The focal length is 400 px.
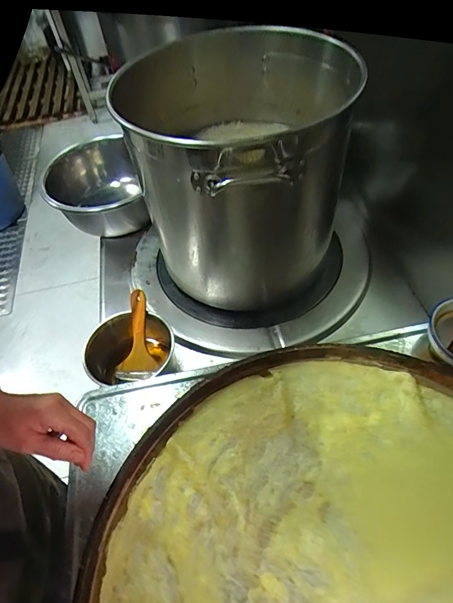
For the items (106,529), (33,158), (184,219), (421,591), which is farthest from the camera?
(33,158)

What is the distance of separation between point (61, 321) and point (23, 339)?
0.516 feet

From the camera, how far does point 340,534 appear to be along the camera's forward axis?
0.420 m

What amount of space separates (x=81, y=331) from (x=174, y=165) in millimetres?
1181

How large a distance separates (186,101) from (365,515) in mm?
806

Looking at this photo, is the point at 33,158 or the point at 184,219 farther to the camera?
the point at 33,158

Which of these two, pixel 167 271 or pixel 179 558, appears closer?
pixel 179 558

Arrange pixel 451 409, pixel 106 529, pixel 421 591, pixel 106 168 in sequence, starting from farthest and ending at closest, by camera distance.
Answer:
1. pixel 106 168
2. pixel 451 409
3. pixel 106 529
4. pixel 421 591

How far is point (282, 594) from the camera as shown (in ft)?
1.282

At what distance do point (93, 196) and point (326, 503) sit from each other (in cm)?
94.8

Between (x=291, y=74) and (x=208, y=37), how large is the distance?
0.653ft

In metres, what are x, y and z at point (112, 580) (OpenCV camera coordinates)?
(-0.117, 0.286, 0.410)

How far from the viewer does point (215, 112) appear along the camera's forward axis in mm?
875

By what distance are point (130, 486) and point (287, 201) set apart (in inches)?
18.97

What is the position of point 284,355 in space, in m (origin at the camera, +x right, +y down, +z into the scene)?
(0.079, 0.073, 0.542)

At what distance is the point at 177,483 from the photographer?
1.516ft

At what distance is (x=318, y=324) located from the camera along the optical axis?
81.5 cm

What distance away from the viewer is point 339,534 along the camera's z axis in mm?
420

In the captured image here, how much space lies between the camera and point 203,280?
30.77 inches

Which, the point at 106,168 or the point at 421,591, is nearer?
the point at 421,591

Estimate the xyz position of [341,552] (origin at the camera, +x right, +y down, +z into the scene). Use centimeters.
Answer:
(11.8, 25.7, 40.9)

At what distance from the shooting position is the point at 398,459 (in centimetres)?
46.4

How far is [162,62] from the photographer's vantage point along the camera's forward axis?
0.781m
